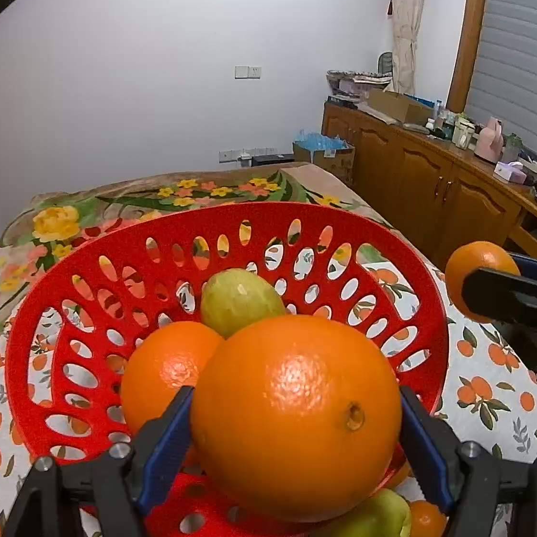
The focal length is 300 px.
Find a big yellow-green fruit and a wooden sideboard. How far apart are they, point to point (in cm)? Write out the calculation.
Big yellow-green fruit: pixel (237, 298), depth ≈ 19.7 cm
Wooden sideboard: pixel (434, 190), depth ≈ 123.3 cm
Gap across the image ≈ 91.1 cm
Depth gap = 123.3 − 19.7 = 103.6 cm
Distance = √(gap across the image² + depth gap²) = √(91.1² + 103.6²) = 138.0 cm
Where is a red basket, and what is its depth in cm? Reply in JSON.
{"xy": [152, 253], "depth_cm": 23.1}
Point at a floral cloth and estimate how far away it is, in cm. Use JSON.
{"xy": [493, 402], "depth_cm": 22.3}
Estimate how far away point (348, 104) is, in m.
1.577
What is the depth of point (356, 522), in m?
0.118
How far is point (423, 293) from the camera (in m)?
0.163
